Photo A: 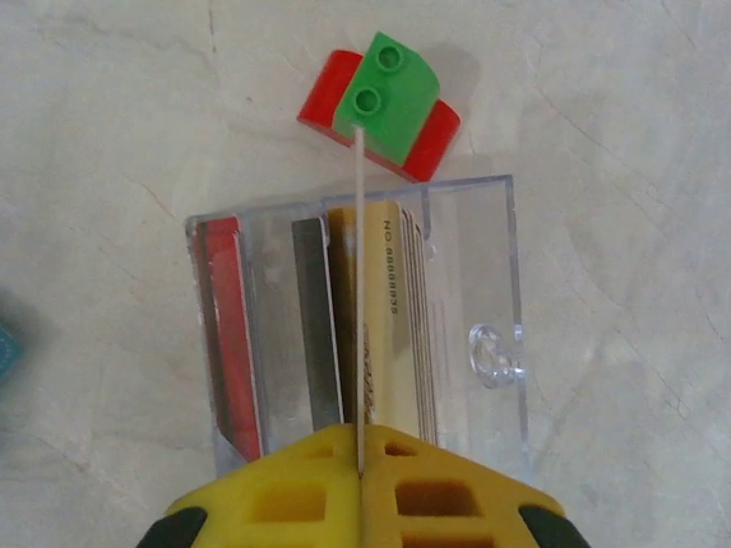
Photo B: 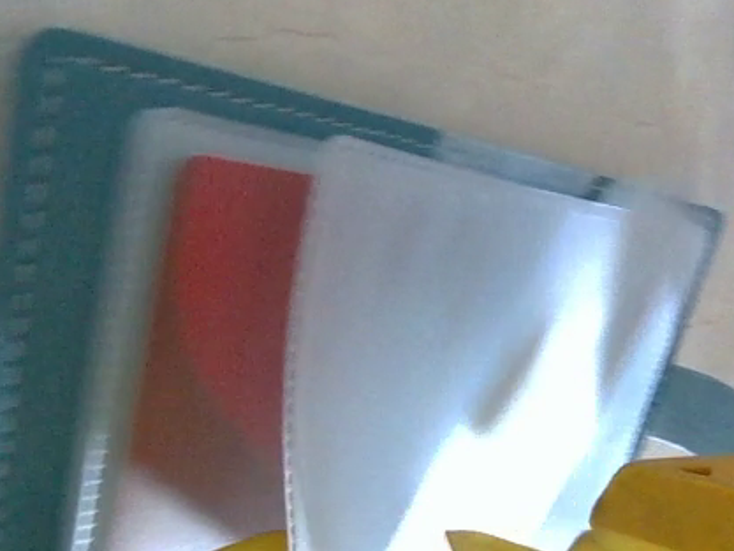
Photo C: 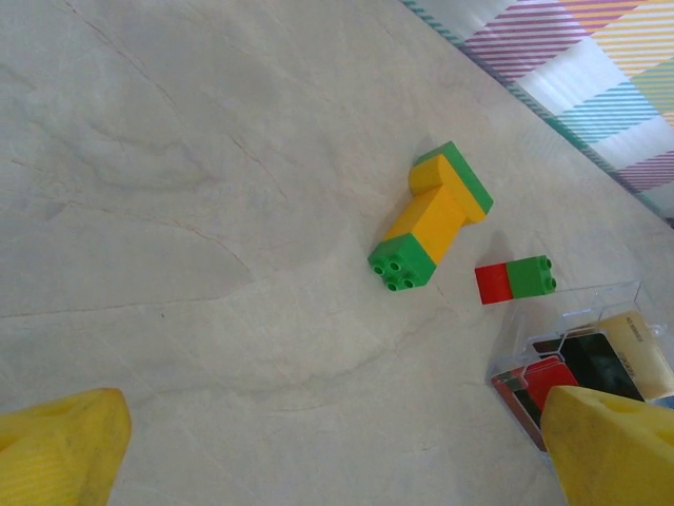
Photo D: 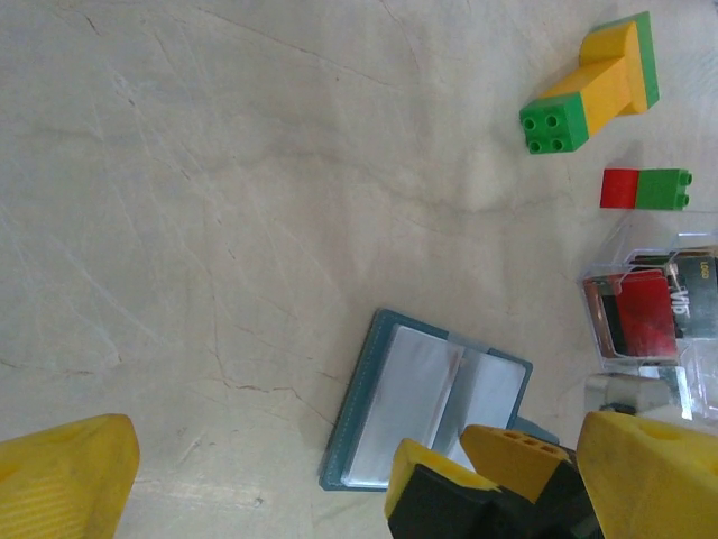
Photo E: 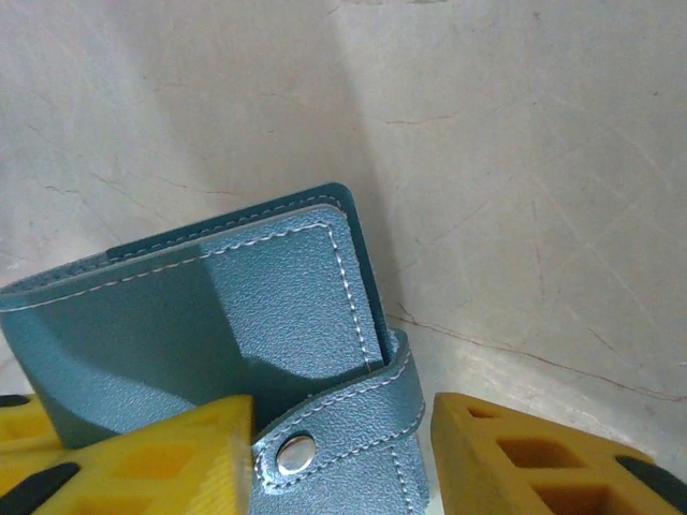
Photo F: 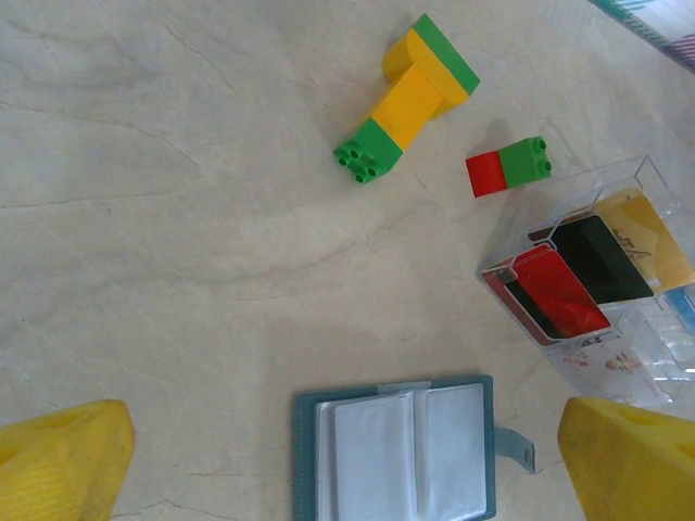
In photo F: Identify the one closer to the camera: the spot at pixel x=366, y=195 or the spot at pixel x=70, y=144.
spot at pixel x=70, y=144
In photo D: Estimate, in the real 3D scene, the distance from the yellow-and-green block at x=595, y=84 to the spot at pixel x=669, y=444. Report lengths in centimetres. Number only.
27.2
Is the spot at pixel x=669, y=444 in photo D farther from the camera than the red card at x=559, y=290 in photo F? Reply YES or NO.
NO.
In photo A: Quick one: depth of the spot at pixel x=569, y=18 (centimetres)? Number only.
22.0
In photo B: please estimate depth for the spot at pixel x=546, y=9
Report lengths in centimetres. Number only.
11.8
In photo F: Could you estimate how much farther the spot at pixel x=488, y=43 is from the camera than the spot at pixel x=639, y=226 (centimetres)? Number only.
7.8
